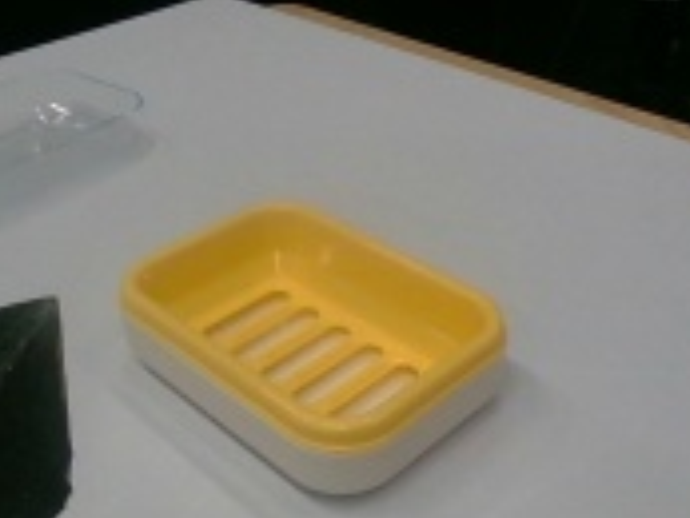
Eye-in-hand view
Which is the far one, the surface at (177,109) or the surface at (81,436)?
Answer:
the surface at (177,109)
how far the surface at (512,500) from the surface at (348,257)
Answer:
11.8 cm
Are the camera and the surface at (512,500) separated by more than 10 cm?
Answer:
yes
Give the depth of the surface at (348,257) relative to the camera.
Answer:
35.0 cm
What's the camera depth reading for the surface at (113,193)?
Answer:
45.8 cm
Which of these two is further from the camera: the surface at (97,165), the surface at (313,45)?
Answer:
the surface at (313,45)
